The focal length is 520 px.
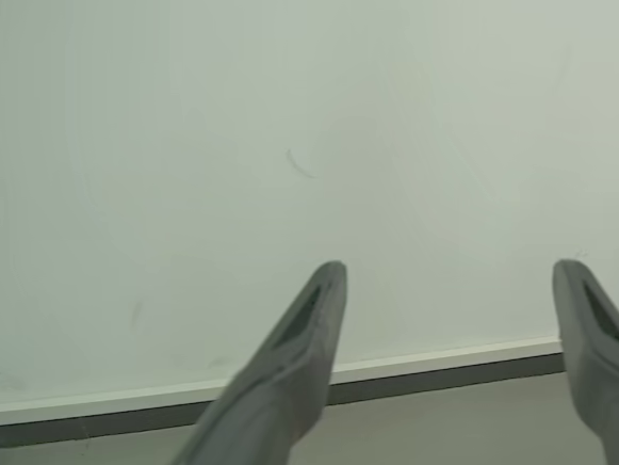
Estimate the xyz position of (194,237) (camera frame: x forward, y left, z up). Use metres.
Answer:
(0.614, 0.120, -0.006)

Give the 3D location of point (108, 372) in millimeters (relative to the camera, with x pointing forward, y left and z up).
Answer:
(680, 229, -164)

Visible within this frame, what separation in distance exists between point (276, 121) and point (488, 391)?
49.7 cm

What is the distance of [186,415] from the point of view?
69.6 centimetres

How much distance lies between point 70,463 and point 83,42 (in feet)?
1.576

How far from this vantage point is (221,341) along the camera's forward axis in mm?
682

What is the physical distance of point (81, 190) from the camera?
58.4 cm

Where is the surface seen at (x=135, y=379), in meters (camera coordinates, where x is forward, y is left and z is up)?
(0.690, 0.201, -0.176)

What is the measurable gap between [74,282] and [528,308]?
557mm

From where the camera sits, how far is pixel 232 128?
1.847 ft

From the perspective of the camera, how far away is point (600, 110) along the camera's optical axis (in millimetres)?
563

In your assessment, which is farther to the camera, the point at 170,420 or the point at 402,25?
the point at 170,420

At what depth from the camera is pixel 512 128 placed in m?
0.572

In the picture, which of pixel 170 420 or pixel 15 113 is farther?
pixel 170 420

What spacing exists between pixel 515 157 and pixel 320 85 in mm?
242

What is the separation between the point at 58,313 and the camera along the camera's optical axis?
0.641m

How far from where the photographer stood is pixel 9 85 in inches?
21.17

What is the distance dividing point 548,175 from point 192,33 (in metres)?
0.421

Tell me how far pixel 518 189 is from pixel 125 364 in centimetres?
51.2

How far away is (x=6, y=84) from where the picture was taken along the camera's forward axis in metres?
0.538

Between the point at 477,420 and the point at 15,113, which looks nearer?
the point at 15,113
